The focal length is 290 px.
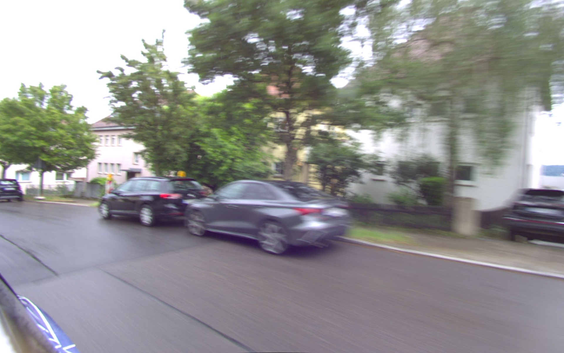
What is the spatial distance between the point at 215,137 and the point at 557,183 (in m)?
22.4

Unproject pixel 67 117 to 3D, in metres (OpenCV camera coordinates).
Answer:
(-16.13, -4.31, 22.48)

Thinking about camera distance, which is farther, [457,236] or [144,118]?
[144,118]

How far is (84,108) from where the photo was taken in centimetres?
2305

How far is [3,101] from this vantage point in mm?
21384

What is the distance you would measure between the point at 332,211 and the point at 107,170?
3305 centimetres

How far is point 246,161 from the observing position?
53.9ft

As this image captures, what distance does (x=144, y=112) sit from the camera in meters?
13.4

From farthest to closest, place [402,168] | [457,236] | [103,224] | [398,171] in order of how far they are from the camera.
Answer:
[398,171], [402,168], [103,224], [457,236]

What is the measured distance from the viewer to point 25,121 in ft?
65.5

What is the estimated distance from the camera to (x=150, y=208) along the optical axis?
8.63 m

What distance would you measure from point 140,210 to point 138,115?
586 centimetres

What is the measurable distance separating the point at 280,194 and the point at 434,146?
11960 millimetres

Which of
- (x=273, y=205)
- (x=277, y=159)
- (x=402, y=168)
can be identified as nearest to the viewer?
(x=273, y=205)

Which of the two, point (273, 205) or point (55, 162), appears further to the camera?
point (55, 162)

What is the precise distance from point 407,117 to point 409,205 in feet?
14.8

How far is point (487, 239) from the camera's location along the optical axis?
8.61m

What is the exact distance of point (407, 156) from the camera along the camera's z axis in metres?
14.0

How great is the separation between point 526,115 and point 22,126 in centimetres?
2646

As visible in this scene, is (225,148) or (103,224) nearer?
(103,224)

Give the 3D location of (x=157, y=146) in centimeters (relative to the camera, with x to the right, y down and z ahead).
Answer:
(-569, -133, 1388)

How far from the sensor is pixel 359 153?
46.2 ft

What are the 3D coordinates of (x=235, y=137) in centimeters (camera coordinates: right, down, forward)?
(-246, -213, 1695)
